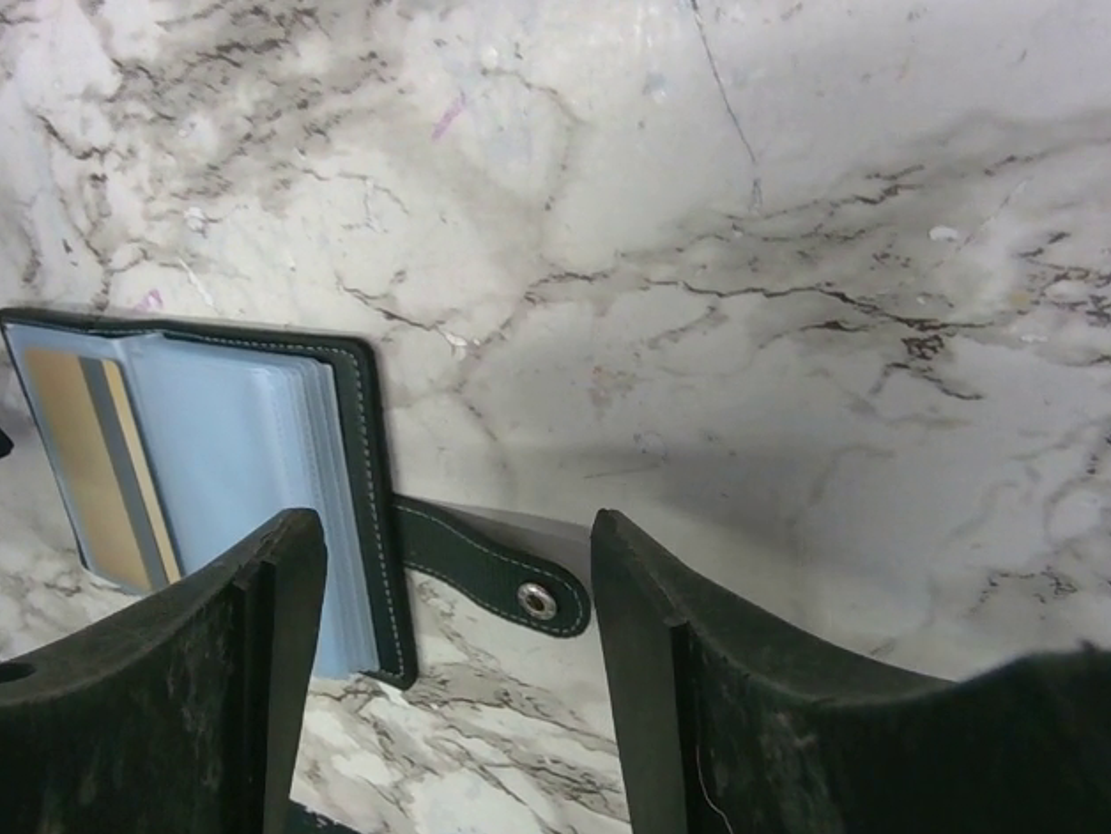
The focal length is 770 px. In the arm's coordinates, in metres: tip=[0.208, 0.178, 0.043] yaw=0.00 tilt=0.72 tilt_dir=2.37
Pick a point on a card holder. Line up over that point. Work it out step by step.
Card holder: at (209, 424)
Spot straight below the gripper: (530, 469)
Offset right in the picture ≈ -0.091 m
Offset up in the picture ≈ -0.002 m
Picture right, in the arm's axes = (cos(yaw), sin(yaw)) = (cos(0.00), sin(0.00)) = (1.000, 0.000)
Picture up, in the arm's axes = (-sin(yaw), cos(yaw)) = (0.000, 1.000)
Move = offset right * picture right + offset up * picture up = -0.091 * (1.000, 0.000) + (-0.002) * (0.000, 1.000) = (-0.091, -0.002) m
New position = tip + move = (0.208, 0.178) + (-0.091, -0.002) = (0.117, 0.176) m
Distance to move = sqrt((-0.091)^2 + (-0.002)^2) = 0.091 m
Lined up before the move (within 0.02 m)? 0.091 >= 0.02, so no
